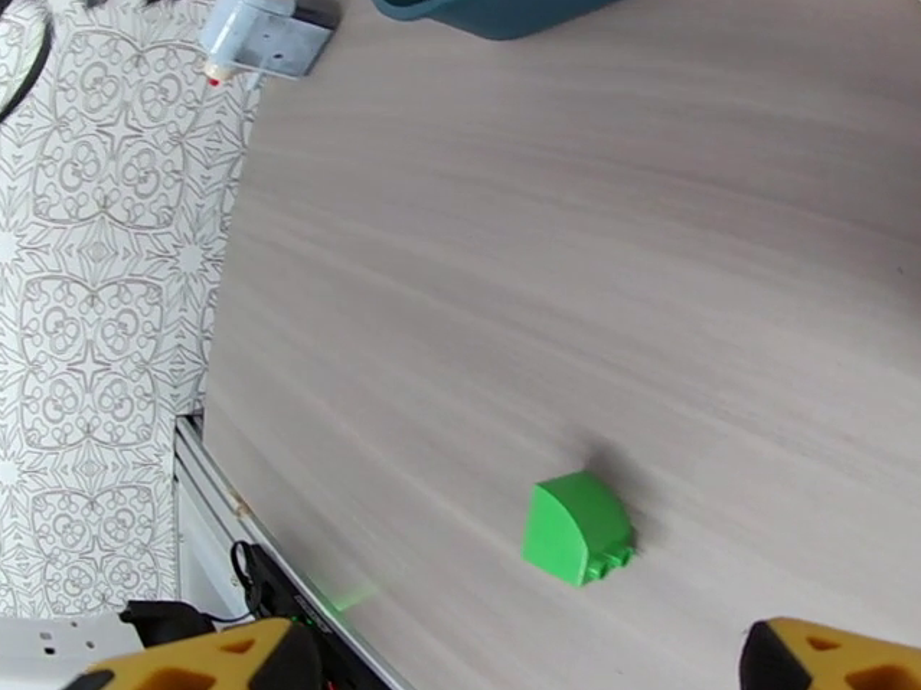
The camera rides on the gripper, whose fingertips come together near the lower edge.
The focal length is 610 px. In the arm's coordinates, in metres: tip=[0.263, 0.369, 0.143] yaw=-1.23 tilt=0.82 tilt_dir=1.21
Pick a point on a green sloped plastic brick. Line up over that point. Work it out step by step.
Green sloped plastic brick: pixel (577, 536)
Spot straight below the gripper: (788, 505)
Error right in the picture: about -0.068 m
Error up in the picture: about -0.012 m
Picture right, in the arm's axes = (cos(yaw), sin(yaw)) = (cos(-1.23), sin(-1.23)) = (0.334, -0.942)
Picture up, in the arm's axes = (-sin(yaw), cos(yaw)) = (0.942, 0.334)
Move = error right * picture right + error up * picture up = -0.068 * (0.334, -0.942) + (-0.012) * (0.942, 0.334) = (-0.034, 0.060) m
New position = tip + move = (0.263, 0.369) + (-0.034, 0.060) = (0.229, 0.429) m
Distance to move = sqrt((-0.034)^2 + 0.060^2) = 0.069 m
Already lined up (within 0.02 m)? 0.069 >= 0.02, so no
